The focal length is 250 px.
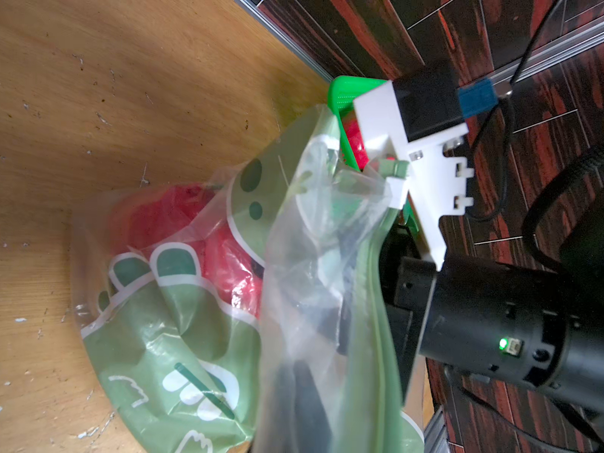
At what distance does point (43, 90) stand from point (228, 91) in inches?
7.33

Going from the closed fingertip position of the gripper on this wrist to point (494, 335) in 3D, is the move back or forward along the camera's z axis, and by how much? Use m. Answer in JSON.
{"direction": "forward", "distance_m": 0.030}

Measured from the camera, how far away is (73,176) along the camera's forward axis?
0.183 m

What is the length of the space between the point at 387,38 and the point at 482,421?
827 mm

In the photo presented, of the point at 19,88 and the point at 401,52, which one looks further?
the point at 401,52

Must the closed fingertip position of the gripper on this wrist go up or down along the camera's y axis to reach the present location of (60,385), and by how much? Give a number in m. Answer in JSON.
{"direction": "down", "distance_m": 0.047}

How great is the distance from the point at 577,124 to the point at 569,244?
65.9 cm

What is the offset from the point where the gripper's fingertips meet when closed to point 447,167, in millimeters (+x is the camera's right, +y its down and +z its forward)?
(74, -78, 31)

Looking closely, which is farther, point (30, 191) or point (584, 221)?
point (30, 191)

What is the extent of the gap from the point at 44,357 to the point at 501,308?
10.53 inches

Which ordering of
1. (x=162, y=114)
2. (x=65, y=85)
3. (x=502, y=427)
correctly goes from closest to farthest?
(x=65, y=85) → (x=162, y=114) → (x=502, y=427)

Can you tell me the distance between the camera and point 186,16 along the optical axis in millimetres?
295

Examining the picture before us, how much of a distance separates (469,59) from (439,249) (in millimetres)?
658

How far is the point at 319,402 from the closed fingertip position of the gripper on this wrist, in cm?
2.7

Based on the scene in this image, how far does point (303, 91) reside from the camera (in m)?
0.458

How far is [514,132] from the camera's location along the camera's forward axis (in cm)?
62.8

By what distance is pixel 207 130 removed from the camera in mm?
286

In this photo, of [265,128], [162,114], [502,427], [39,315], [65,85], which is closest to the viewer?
[39,315]

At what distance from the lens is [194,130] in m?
0.273

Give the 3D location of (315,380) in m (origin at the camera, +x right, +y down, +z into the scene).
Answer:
(0.004, 0.042, 0.074)

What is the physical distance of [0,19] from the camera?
6.65 inches

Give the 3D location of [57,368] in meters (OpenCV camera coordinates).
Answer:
(-0.162, 0.088, 0.157)

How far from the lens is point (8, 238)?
0.151 m

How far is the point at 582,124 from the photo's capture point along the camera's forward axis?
56.2cm

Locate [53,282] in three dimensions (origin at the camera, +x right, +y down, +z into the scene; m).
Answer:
(-0.171, 0.036, 0.163)

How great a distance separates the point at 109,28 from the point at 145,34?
0.113 ft

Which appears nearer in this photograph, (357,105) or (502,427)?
(357,105)
